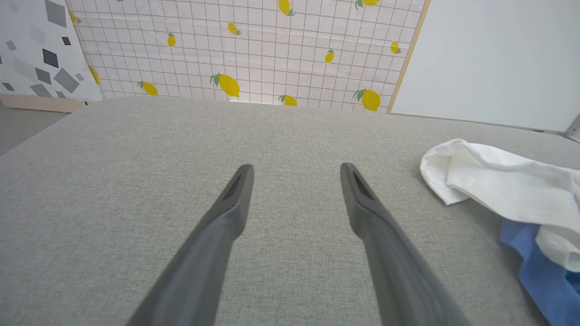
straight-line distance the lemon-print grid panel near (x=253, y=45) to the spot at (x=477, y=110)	116.0 centimetres
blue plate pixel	not in this picture
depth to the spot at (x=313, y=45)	81.4 centimetres
